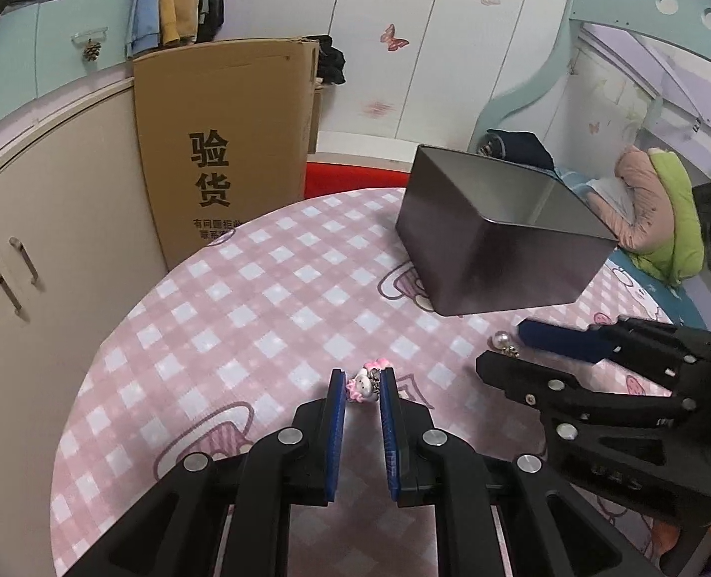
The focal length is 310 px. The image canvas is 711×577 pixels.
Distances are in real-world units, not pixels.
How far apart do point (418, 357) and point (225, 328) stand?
0.10m

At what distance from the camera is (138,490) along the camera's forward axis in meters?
0.08

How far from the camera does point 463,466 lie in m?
0.06

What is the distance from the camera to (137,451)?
96mm

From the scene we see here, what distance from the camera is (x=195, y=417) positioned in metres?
0.12

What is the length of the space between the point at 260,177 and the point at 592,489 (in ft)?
2.71

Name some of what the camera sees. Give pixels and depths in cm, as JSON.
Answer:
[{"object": "pink-and-white cat charm", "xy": [363, 384], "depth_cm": 12.8}]

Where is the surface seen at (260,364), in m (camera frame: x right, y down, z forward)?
(-0.045, 0.036, 0.140)

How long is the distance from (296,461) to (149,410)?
0.294ft

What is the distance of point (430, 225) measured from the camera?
18.0cm

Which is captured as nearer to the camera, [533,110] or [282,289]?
[282,289]

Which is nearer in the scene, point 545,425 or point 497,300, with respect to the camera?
point 545,425

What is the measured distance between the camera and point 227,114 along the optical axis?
0.60 m

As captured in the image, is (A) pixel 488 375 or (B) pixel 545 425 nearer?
(B) pixel 545 425

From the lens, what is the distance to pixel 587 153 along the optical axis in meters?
1.34

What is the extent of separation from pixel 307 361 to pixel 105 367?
111mm

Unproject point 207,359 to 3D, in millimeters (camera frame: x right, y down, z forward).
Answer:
(-72, 34, 136)

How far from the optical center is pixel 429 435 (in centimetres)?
7.5
